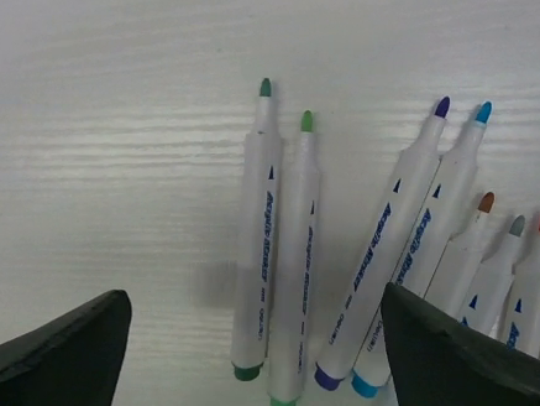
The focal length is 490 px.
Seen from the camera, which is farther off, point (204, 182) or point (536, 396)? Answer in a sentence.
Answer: Point (204, 182) sits farther back.
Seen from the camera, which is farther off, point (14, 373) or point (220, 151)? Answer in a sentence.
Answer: Point (220, 151) sits farther back.
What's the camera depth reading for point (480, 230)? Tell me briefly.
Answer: 0.17 m from the camera.
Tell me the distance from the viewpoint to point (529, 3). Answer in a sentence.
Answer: It's roughly 0.16 m from the lens.
